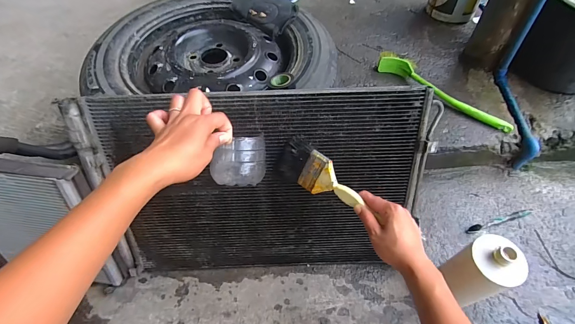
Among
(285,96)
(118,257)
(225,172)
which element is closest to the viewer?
(225,172)

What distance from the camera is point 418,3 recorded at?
1.14 m

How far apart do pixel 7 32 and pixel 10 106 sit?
0.42 m

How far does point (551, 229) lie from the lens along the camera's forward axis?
69.9 centimetres

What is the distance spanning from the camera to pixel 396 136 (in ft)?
1.67

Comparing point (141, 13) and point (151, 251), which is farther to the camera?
point (141, 13)

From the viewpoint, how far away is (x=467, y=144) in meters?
0.74

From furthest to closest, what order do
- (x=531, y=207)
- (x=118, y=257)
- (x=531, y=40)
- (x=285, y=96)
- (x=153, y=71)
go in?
(x=531, y=40) → (x=531, y=207) → (x=153, y=71) → (x=118, y=257) → (x=285, y=96)

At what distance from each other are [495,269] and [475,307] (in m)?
0.21

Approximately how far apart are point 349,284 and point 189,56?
617 millimetres

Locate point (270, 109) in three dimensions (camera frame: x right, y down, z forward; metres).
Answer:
(-0.027, -0.084, 0.486)

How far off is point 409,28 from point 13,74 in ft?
4.18

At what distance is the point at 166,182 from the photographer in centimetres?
31.5

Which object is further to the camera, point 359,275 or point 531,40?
point 531,40

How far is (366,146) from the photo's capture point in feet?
1.70

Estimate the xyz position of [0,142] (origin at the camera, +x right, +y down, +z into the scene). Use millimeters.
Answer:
(-457, -31, 485)

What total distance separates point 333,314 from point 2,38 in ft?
4.45

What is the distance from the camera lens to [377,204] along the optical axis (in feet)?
1.48

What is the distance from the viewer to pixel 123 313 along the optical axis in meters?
0.61

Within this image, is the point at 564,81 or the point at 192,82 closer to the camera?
the point at 192,82

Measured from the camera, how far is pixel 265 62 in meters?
0.68

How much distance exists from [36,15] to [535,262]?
1691 mm

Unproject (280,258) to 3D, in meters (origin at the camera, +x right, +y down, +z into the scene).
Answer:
(-0.015, 0.205, 0.645)
